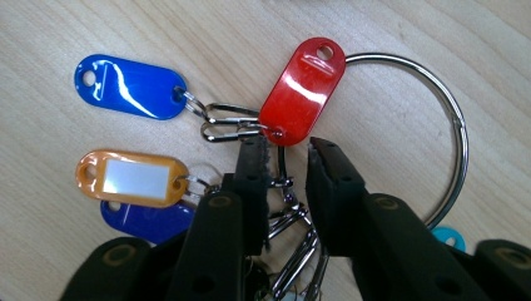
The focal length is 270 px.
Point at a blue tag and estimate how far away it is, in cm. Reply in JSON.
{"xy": [125, 85], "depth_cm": 11.2}
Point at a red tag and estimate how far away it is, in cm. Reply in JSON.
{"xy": [297, 98], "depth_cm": 10.9}
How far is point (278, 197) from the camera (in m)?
0.124
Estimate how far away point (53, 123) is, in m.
0.117
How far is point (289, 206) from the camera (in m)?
0.124
